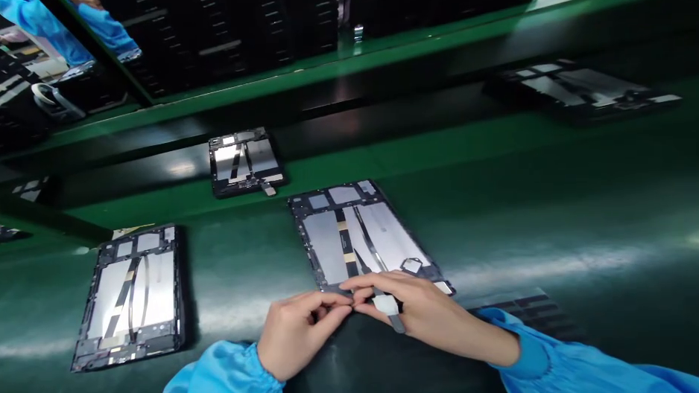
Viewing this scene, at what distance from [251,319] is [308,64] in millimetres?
979

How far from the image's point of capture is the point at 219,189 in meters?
0.419

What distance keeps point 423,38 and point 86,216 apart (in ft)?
3.944

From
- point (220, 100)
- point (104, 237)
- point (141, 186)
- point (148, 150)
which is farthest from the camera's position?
point (220, 100)

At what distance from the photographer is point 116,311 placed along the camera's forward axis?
0.851ft

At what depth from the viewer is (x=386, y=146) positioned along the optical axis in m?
0.544

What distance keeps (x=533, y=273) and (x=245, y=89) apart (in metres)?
0.920

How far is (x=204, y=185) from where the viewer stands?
48.4cm

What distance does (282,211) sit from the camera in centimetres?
42.0

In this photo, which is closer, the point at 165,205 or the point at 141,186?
the point at 165,205

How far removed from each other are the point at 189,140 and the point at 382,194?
1.943ft

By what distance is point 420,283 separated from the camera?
0.273 metres

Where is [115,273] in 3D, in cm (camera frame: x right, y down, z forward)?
(-37.7, 17.1, 29.2)

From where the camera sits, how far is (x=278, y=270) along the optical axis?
347mm

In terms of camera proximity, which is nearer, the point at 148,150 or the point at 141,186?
the point at 141,186

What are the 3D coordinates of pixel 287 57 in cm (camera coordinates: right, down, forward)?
(-21.0, -63.1, 80.0)

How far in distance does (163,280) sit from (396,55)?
100.3cm

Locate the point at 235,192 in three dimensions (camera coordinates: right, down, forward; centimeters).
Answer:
(-22.1, -1.1, 43.3)

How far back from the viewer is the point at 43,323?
256mm

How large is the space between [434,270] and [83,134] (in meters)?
1.218

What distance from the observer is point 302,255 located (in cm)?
36.5

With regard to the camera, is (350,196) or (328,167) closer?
(350,196)

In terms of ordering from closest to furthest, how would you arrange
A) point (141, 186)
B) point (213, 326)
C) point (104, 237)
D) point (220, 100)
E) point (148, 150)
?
point (213, 326)
point (104, 237)
point (141, 186)
point (148, 150)
point (220, 100)
